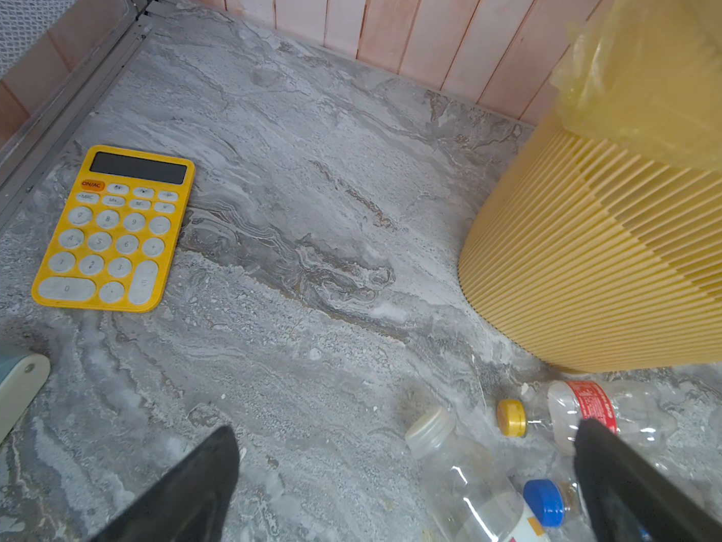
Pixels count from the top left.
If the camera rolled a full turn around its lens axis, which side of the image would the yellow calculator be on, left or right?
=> left
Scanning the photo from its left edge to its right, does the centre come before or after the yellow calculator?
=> after
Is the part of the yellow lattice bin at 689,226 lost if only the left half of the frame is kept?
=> yes
